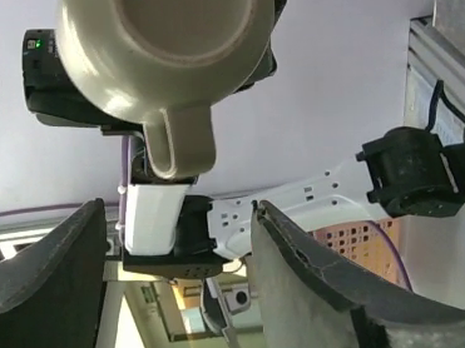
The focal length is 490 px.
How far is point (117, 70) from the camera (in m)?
0.129
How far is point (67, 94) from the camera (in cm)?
30.5
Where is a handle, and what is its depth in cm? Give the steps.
Position in the image: (181, 144)
Endpoints: (175, 109), (185, 176)
Apparent size = sqrt((185 - 175)**2 + (176 - 109)**2) = 68 px
Real size ~ 1.9 cm
Distance = focal length * real size / apparent size = 490 * 1.9 / 68 = 13.7 cm
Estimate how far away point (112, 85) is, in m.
0.133
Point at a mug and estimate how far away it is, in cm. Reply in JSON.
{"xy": [167, 9], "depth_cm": 12.7}
